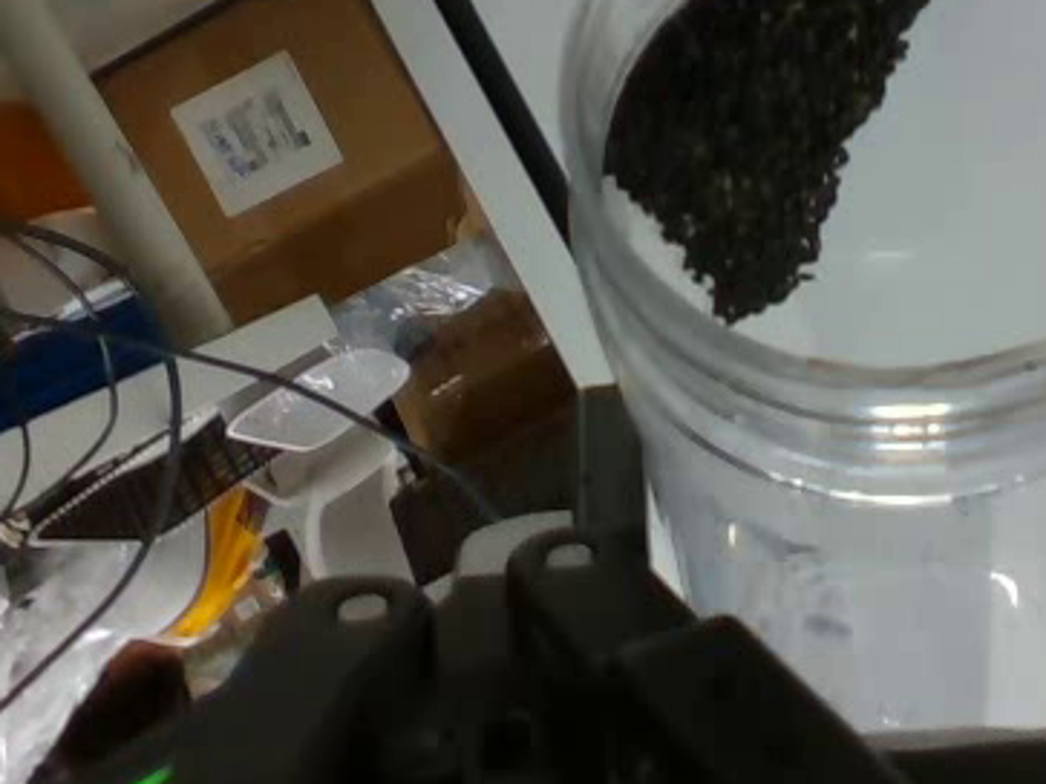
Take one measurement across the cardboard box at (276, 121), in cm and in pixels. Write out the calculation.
Real span ≈ 23.8 cm
Edges: (216, 11), (365, 284)
Span in pixels = √((365 − 216)² + (284 − 11)²) = 311 px
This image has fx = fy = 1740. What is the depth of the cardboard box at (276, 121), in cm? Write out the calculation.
Depth = focal length × real span ÷ span in pixels = 1740 × 23.8 ÷ 311 = 133.2 cm
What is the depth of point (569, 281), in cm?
113.2
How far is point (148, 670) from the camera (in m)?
2.363
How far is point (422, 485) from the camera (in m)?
1.844
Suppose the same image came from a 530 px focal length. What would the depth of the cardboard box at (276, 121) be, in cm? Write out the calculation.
Depth = focal length × real span ÷ span in pixels = 530 × 23.8 ÷ 311 = 40.6 cm
